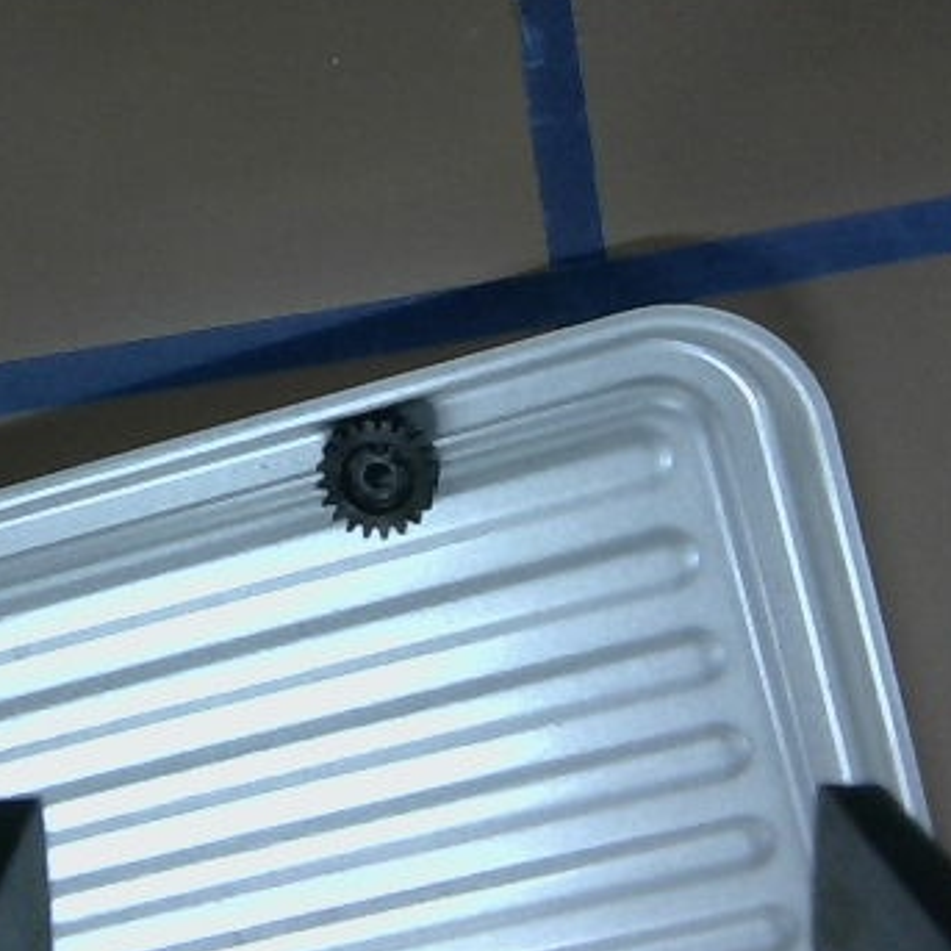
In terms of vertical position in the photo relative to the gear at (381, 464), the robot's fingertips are further down.
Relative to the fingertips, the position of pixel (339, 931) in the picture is lower.
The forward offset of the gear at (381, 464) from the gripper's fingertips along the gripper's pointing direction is 6.0 cm.
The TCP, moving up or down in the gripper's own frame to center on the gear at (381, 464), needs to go 3.4 cm up.
